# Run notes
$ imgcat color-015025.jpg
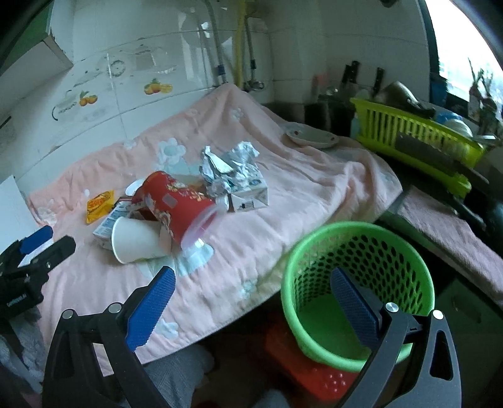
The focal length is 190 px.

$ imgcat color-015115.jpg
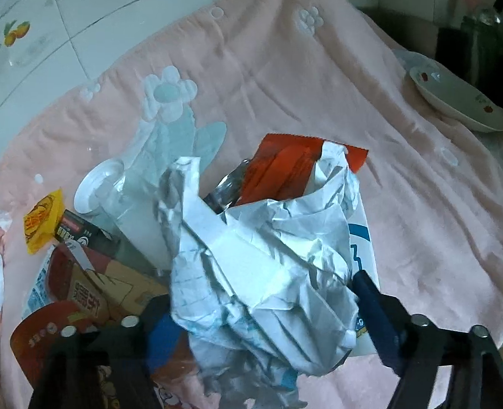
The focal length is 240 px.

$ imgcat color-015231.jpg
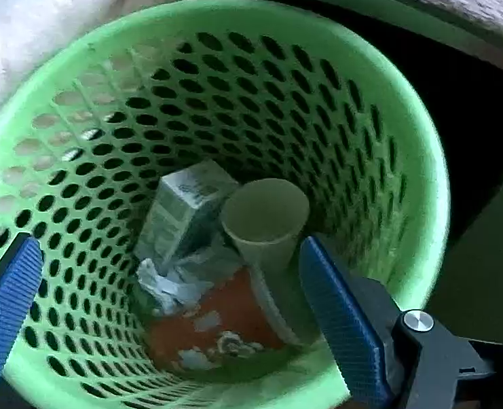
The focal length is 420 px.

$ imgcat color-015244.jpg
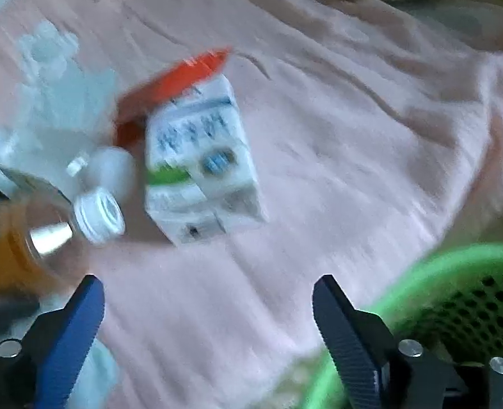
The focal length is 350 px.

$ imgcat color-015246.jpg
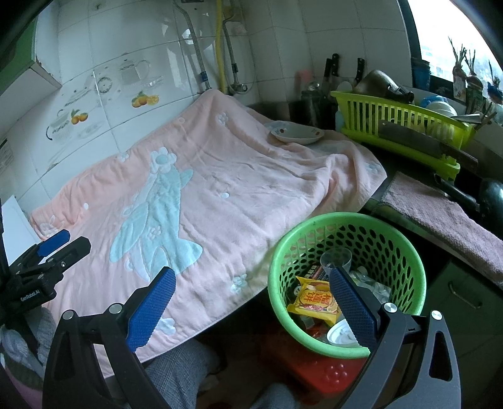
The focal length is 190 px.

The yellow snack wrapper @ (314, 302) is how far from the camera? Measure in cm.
29.3 cm.
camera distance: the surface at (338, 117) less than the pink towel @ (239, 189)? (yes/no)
No.
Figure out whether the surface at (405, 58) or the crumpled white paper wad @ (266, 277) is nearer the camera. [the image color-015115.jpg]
The crumpled white paper wad @ (266, 277).
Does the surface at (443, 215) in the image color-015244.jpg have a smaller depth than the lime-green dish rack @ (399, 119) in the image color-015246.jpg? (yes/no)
Yes.
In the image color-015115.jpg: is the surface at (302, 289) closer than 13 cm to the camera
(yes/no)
Yes.
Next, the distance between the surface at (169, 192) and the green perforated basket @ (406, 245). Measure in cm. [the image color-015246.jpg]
55.1 cm.
